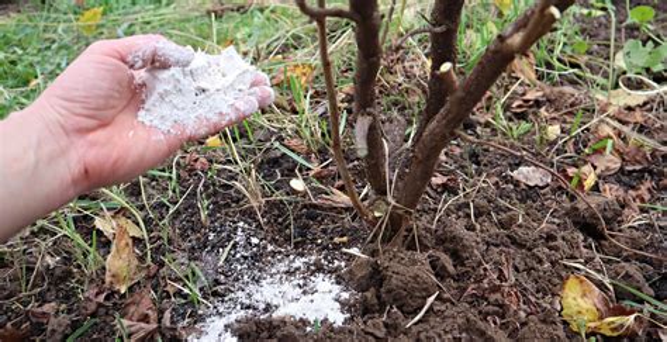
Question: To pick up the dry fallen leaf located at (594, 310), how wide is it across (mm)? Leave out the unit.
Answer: 49

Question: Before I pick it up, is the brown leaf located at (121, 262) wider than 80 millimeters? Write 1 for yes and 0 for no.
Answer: 0

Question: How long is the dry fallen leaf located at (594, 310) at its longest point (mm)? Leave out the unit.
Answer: 91

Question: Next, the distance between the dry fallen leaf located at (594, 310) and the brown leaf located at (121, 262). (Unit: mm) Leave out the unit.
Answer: 548

